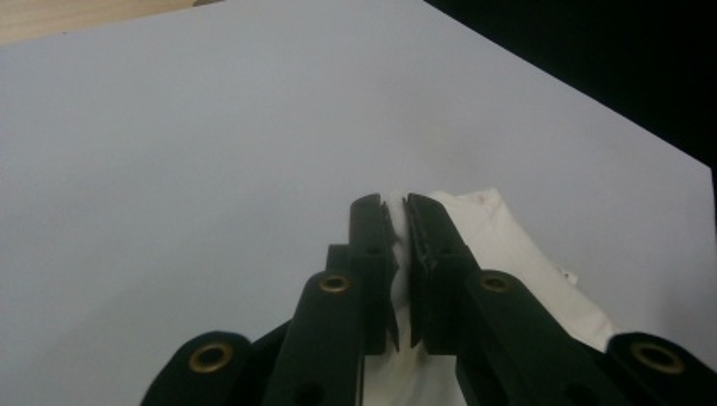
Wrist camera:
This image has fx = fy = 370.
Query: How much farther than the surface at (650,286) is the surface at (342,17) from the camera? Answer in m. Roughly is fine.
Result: Behind the surface at (650,286), at a greater camera distance, sits the surface at (342,17), by 0.12 metres.
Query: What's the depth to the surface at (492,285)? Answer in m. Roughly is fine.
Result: The z-distance from the camera to the surface at (492,285) is 0.07 metres.
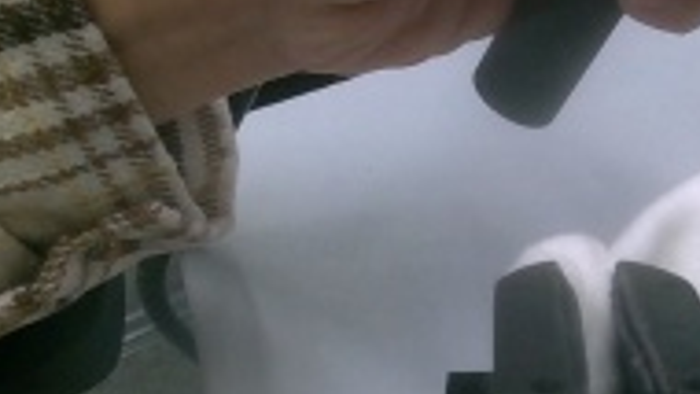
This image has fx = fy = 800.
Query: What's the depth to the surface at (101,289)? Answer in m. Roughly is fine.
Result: The z-distance from the camera to the surface at (101,289) is 0.27 metres.
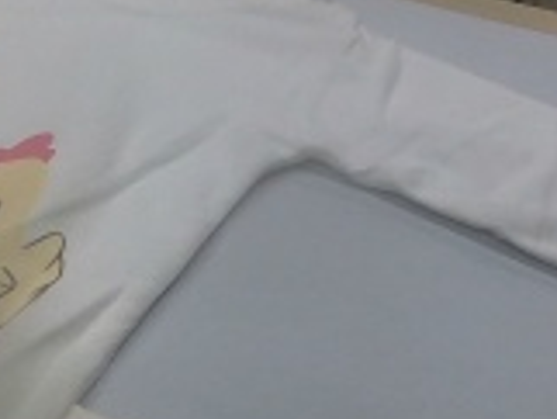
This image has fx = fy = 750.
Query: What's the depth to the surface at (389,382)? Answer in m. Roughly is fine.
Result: The z-distance from the camera to the surface at (389,382) is 0.20 metres.
